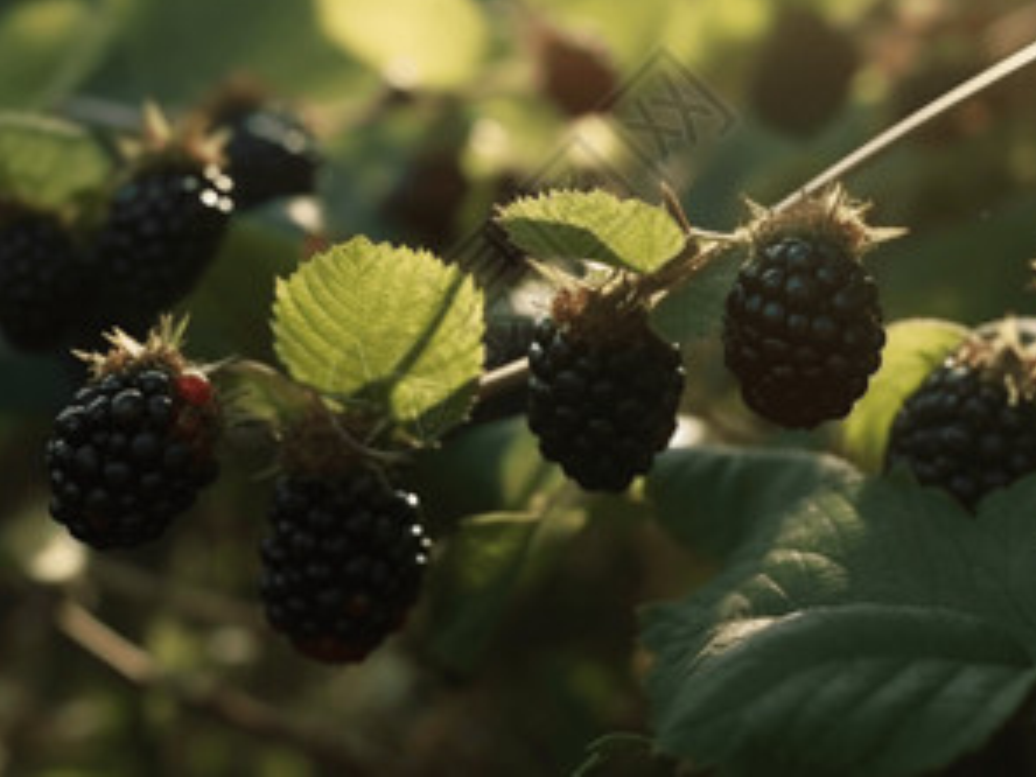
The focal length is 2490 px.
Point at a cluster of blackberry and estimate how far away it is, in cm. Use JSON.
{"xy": [138, 229], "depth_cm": 34.0}
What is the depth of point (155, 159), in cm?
35.0
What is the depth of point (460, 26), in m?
0.48
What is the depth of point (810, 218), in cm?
29.4
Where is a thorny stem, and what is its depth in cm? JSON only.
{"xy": [950, 103], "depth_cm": 30.9}
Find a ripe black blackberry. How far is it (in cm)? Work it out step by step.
Position in the image: (806, 316)
Opposite edges: (792, 425), (820, 197)
Apparent size = sqrt((820 - 792)**2 + (425 - 197)**2) = 230 px
True size ~ 2.7 cm
Distance = focal length * true size / apparent size = 2490 * 2.7 / 230 = 29.2 cm
